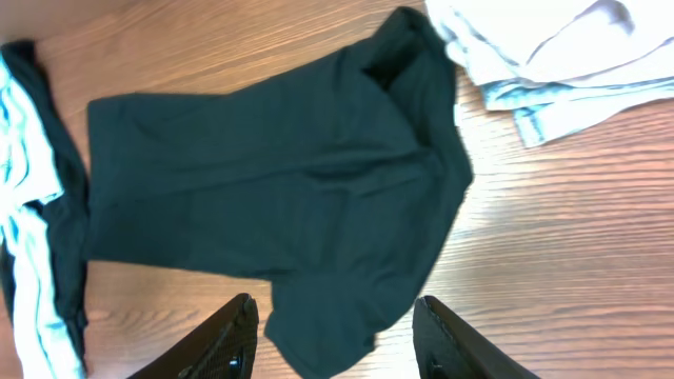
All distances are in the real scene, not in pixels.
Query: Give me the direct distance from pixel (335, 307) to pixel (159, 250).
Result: Approx. 12 in
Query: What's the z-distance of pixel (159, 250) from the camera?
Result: Approx. 22 in
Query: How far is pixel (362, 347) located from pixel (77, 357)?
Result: Approx. 21 in
